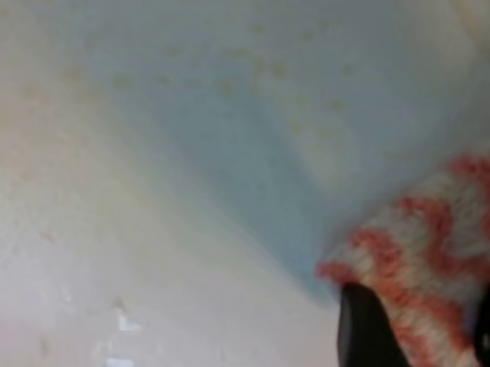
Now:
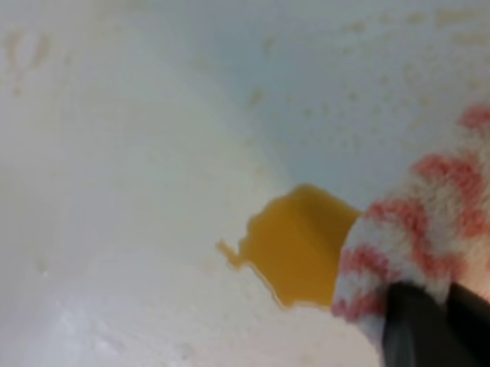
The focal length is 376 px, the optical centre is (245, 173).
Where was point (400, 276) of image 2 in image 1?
moved
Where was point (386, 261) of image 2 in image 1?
moved
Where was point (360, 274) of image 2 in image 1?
moved
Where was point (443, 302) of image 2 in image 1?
on the gripper
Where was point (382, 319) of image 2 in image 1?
on the gripper
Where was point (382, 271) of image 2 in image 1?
moved
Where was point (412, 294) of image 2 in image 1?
on the gripper
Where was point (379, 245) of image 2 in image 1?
moved
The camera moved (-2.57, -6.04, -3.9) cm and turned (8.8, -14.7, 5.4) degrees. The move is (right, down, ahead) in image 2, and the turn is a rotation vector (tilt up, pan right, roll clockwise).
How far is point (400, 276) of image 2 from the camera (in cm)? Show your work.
Same point in image 1: it moved, so can't triangulate
Depth ≈ 8.9 cm
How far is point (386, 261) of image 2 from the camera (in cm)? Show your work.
Same point in image 1: it moved, so can't triangulate
Depth ≈ 9.0 cm
